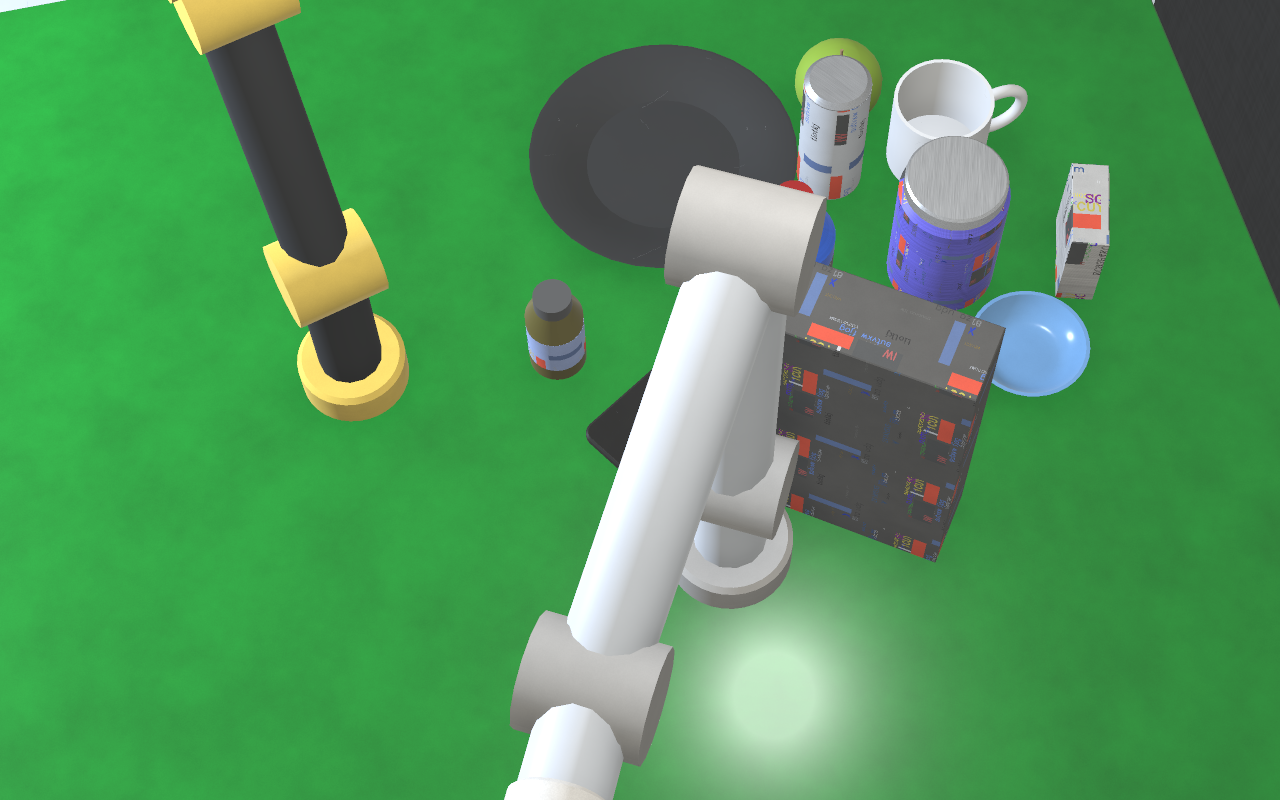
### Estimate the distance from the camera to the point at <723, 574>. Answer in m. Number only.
1.60

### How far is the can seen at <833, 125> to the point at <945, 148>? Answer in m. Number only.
0.09

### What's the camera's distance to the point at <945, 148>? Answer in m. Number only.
1.65

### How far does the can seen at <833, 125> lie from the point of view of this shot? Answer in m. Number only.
1.69

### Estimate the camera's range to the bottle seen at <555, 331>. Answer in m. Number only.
1.66

